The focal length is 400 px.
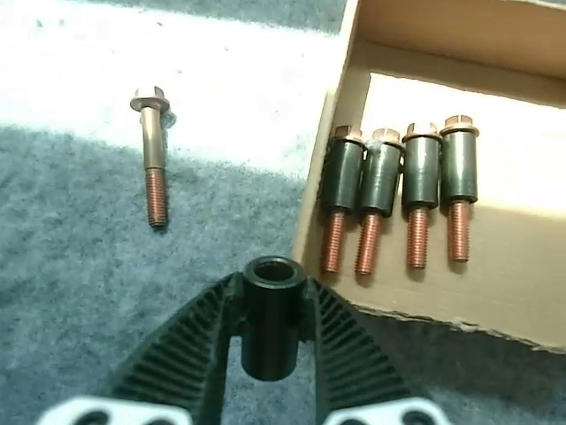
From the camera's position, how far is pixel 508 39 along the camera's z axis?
0.693 feet

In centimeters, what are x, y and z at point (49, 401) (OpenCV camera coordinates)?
(-11.4, 8.8, 18.6)

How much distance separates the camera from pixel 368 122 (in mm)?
223

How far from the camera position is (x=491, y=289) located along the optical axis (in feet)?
0.66

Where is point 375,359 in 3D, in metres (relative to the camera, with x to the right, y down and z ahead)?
(0.018, 0.033, 0.090)

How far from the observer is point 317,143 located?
0.17 m

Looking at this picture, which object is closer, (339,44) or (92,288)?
(339,44)

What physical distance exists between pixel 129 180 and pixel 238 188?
5.8cm

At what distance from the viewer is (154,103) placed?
212 mm

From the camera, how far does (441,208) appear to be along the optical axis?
0.694 feet

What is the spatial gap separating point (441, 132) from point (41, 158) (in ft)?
0.70

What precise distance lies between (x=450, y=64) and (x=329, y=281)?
0.474 ft

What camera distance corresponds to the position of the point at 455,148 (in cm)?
20.3

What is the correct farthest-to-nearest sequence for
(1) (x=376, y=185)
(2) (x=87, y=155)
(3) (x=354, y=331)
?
1. (2) (x=87, y=155)
2. (1) (x=376, y=185)
3. (3) (x=354, y=331)

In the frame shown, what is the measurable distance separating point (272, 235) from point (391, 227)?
0.06m

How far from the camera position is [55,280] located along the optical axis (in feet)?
0.66

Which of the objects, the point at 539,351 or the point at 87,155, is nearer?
the point at 539,351
